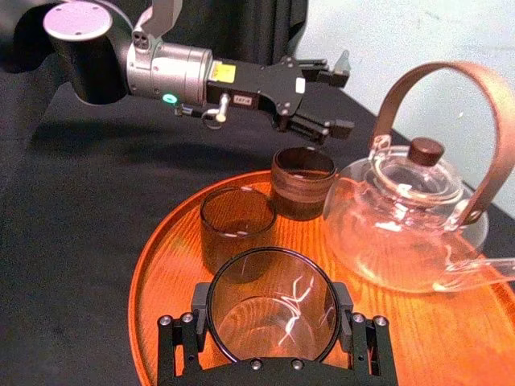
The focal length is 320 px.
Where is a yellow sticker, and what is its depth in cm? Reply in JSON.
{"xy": [223, 72], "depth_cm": 31.7}
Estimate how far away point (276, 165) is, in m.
0.334
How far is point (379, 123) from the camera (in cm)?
30.5
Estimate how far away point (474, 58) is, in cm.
43.0
